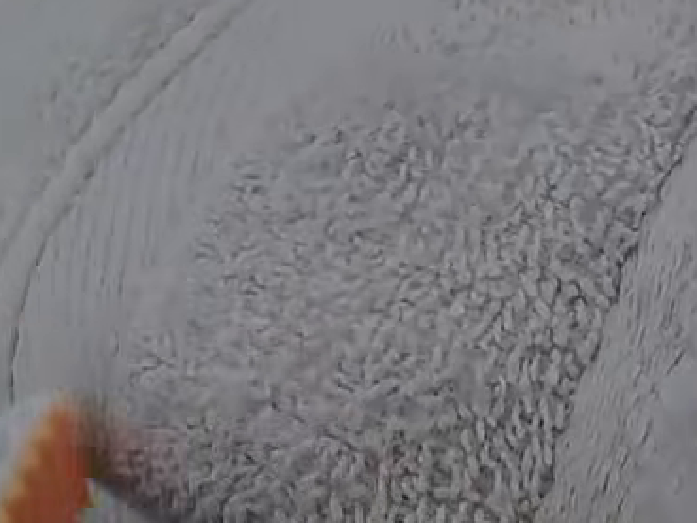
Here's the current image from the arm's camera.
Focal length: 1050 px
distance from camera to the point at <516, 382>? 0.099 meters
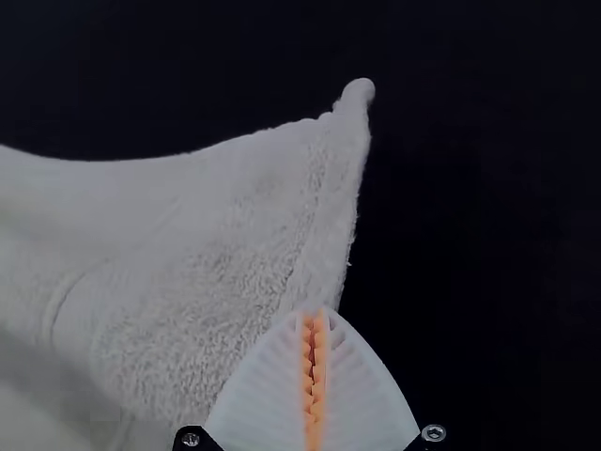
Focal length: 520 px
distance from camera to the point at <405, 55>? 0.244 meters
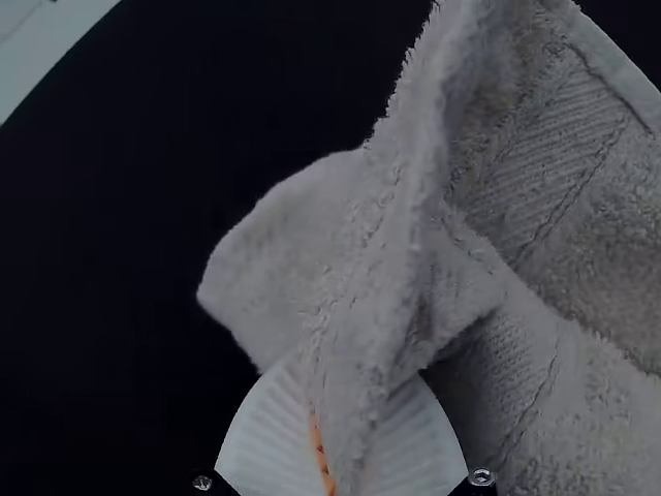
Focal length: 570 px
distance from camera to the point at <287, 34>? 0.284 meters
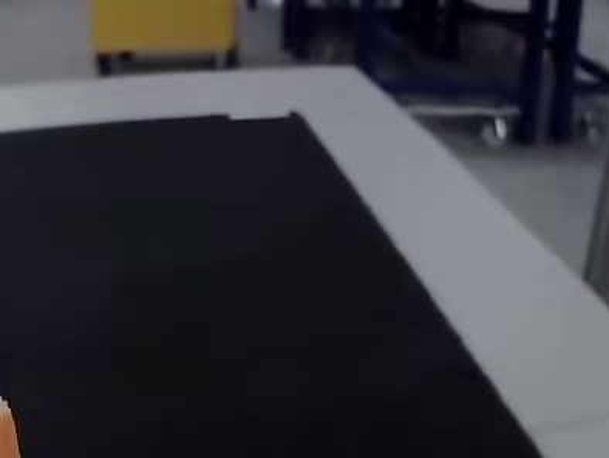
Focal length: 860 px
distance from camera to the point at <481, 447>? 0.421 meters
